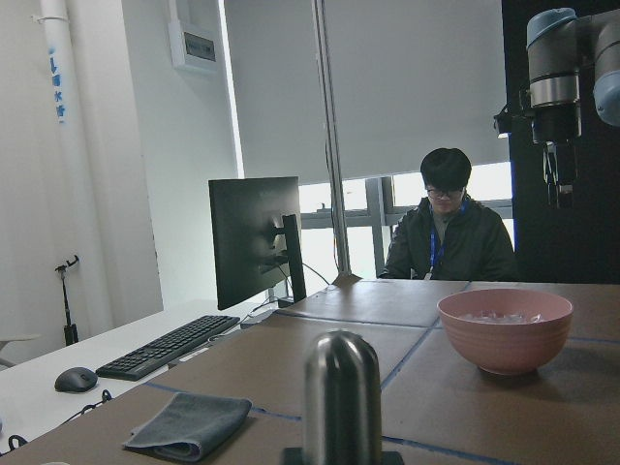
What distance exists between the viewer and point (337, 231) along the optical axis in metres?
1.430

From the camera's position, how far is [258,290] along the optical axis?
1.246 m

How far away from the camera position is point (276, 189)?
1349 mm

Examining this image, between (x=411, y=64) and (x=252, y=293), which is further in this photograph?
(x=411, y=64)

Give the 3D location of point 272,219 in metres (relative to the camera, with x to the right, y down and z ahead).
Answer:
(-0.111, -0.047, 1.327)

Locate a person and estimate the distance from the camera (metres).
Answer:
(448,233), 1.764 metres

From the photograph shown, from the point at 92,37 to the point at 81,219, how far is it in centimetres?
94.2

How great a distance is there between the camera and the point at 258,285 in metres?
1.246

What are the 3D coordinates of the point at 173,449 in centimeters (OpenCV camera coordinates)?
(-17.0, 26.7, 55.9)

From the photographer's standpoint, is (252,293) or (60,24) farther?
(60,24)

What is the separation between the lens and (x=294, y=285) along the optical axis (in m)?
1.312

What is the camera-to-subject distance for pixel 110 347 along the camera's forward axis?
1314 millimetres

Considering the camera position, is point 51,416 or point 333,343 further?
point 51,416

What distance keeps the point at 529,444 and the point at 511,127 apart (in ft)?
1.716

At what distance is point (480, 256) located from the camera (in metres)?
1.746

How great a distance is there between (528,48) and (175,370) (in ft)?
2.815

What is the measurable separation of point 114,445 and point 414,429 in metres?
0.393

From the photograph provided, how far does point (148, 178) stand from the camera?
2.320 m
